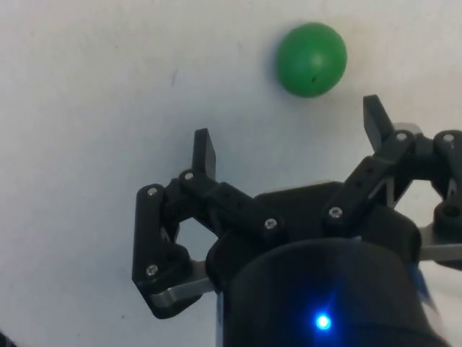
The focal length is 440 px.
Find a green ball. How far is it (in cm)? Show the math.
Position in the image: (312, 53)
Endpoints: (286, 35), (335, 84)
Span in the image = √((335 - 286)² + (84 - 35)²) = 69 px
Real span ≈ 4.1 cm
Distance = focal length · real span / span in the image = 440 · 4.1 / 69 = 26.1 cm
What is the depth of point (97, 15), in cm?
28.5
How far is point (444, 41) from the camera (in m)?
0.282
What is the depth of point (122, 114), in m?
0.329
